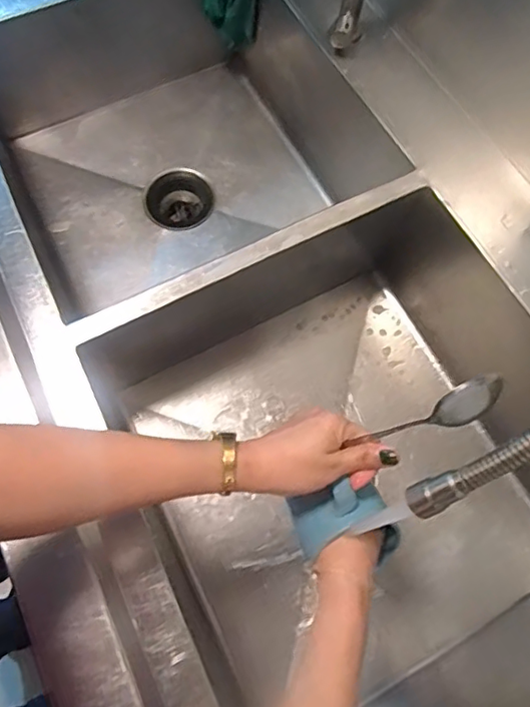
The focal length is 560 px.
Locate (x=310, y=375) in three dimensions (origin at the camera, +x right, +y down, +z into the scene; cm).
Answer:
(5.9, 2.3, 80.1)

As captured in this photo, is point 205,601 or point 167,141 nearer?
point 205,601

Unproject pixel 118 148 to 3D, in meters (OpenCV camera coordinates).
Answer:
(-0.243, -0.342, 0.867)

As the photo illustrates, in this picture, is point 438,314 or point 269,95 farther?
point 269,95

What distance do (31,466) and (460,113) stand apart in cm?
74.5

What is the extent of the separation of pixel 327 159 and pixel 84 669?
76.6cm

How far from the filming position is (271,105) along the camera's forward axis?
92.7 cm

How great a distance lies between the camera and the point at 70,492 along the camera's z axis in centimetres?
35.1

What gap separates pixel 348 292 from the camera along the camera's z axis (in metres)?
0.84

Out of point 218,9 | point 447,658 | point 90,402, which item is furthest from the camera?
point 218,9

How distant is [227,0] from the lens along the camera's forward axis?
769 millimetres

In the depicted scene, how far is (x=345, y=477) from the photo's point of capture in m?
0.47

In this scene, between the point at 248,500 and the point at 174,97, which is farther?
the point at 174,97

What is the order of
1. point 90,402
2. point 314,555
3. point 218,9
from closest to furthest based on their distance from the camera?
1. point 314,555
2. point 90,402
3. point 218,9

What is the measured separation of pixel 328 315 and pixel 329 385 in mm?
100

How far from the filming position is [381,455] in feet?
1.49

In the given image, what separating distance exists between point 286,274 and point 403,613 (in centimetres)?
43.0

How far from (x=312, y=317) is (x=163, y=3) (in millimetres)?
508

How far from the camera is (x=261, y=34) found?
2.765ft

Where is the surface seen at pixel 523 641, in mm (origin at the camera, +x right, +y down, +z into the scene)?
(272, 299, 672)

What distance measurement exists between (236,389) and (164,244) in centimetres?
25.0

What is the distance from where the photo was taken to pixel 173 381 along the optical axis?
2.512 ft

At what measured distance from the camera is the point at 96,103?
2.824 feet
